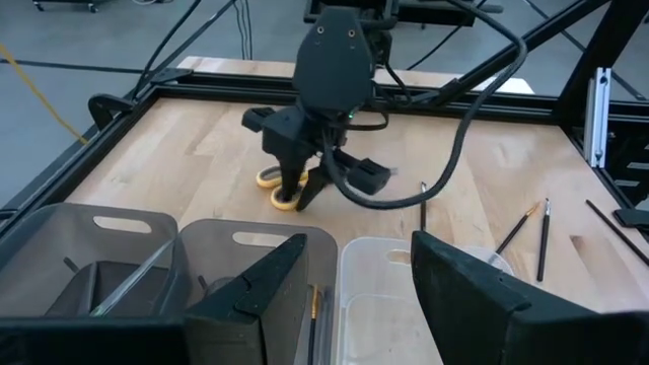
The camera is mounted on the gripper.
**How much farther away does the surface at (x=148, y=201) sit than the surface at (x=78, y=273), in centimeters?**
That's about 8.4 cm.

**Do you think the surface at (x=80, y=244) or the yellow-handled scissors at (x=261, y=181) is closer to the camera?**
Pretty sure it's the surface at (x=80, y=244).

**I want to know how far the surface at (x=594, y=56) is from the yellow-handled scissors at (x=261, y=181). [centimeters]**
52.8 cm

